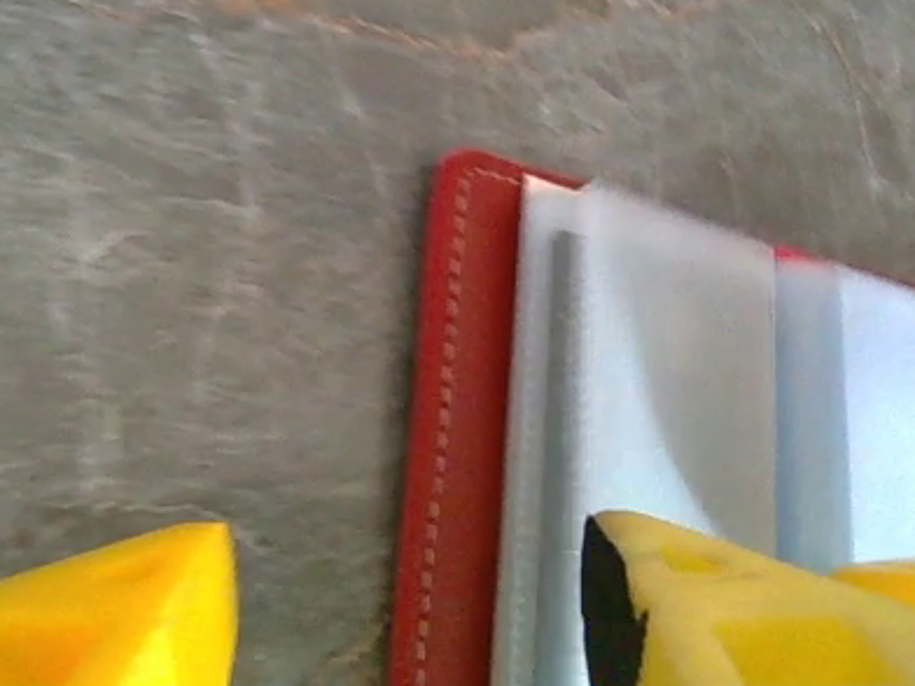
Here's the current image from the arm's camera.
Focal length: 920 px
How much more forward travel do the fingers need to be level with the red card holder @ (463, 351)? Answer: 39 millimeters forward.
